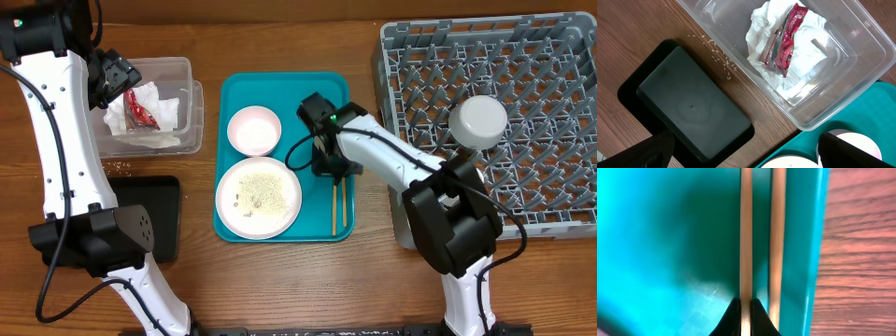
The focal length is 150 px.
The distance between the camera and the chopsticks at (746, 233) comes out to 89mm.
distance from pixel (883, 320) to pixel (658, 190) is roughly 176mm
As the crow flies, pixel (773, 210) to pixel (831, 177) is 35mm.
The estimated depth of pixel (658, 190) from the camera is 84mm.
